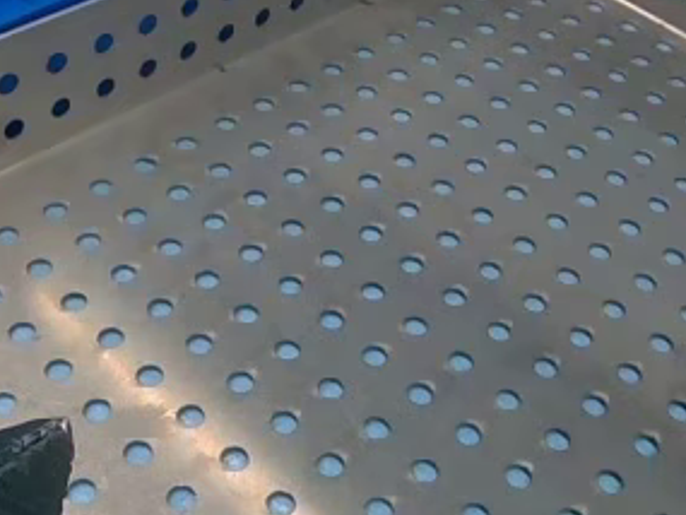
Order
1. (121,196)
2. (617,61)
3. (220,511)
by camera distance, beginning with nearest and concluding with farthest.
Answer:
(220,511) → (121,196) → (617,61)

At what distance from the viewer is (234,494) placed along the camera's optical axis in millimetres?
219

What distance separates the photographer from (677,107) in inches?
13.82

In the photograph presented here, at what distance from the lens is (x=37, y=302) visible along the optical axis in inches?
9.89

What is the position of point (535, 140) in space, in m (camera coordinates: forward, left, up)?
(0.327, -0.064, 0.039)

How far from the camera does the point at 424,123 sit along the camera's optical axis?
326 mm

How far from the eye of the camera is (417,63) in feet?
1.144

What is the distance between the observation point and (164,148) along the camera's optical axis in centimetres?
30.0

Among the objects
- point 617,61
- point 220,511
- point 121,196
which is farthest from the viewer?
point 617,61

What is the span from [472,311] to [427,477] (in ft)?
0.186

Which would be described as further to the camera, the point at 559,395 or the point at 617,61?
the point at 617,61

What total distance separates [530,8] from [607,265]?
0.135 meters

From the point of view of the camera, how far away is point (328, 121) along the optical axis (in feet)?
1.048

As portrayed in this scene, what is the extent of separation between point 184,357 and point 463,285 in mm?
84

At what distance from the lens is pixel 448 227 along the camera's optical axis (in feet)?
0.962

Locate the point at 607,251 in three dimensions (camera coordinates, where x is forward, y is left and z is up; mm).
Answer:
(297, -80, 2)

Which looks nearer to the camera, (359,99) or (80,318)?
(80,318)

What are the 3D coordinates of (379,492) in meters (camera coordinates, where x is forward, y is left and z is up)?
(0.225, -0.008, -0.056)

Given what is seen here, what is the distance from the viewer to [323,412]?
0.239 meters

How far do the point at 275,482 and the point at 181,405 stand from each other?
32 millimetres

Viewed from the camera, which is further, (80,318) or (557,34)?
(557,34)

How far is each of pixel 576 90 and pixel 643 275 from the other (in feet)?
0.289
